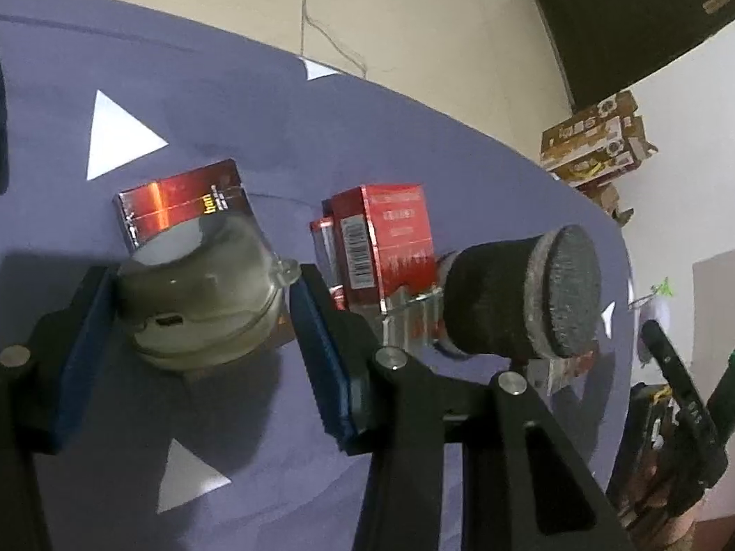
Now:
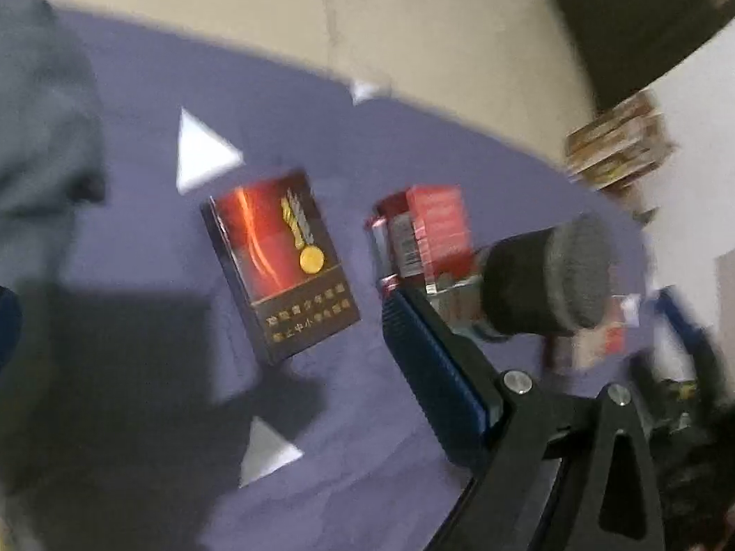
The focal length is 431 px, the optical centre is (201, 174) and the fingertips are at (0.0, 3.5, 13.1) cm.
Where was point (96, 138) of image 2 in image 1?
out of view
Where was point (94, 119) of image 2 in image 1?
out of view
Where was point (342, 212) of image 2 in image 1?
[283, 212]
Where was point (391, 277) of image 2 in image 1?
[337, 288]
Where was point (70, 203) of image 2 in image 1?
out of view
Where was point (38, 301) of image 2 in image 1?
out of view
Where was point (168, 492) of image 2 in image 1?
[79, 512]
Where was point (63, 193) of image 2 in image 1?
out of view
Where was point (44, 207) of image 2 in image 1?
out of view
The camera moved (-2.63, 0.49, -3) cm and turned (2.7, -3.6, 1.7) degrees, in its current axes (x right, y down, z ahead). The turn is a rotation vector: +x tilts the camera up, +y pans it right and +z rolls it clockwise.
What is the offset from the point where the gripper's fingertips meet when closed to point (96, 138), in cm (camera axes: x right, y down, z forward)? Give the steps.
Match in image 1: out of view, so can't triangulate
Depth ≈ 17.1 cm
Right of the camera = (x - centre x) × depth / focal length = (96 - 201) × 17.1 / 431 = -4.2 cm
Down from the camera = (y - centre y) × depth / focal length = (138 - 174) × 17.1 / 431 = -1.4 cm
Offset = (right, down, depth) - fingertips = (-4.2, -1.4, 17.1) - (0.0, 3.5, 13.1) = (-4.2, -4.9, 4.0) cm
If I closed now, would that point be between the fingertips? no
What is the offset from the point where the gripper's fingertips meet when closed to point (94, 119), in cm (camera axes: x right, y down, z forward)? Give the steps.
Match in image 1: out of view, so can't triangulate
Depth ≈ 17.1 cm
Right of the camera ≈ -4.4 cm
Down from the camera ≈ -2.3 cm
Offset = (right, down, depth) - fingertips = (-4.4, -2.3, 17.1) - (0.0, 3.5, 13.1) = (-4.4, -5.8, 4.0) cm
If I closed now, would that point be between the fingertips? no
